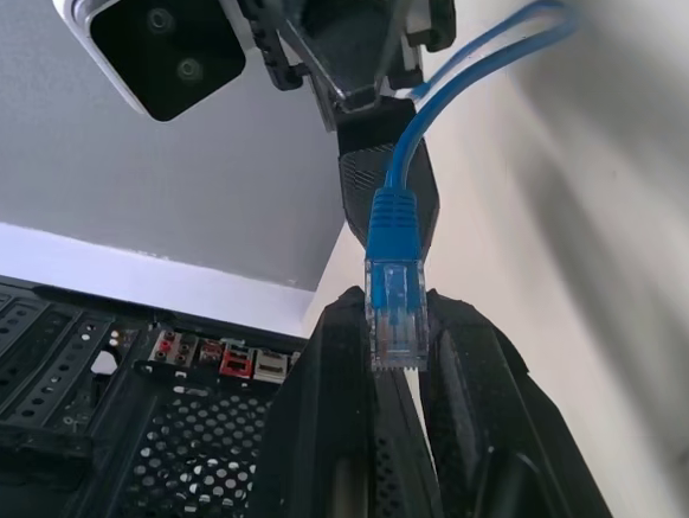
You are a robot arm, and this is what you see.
nearer the camera? the spot at (503,187) or the spot at (92,331)
spot at (503,187)
checking depth order, the spot at (139,415) or the spot at (536,434) nearer the camera?
spot at (536,434)
Would you say the spot at (676,395) lies more than 20 cm from where the camera is?
no
Compute the depth of the spot at (155,447) in camera coordinates. Measure in cm. Number only.
24.0
Let me check the distance from the spot at (155,447) to the spot at (92,331). Measure in cm. Number only.
10.3
Is the spot at (455,309) at less than 4 cm from the camera?
no
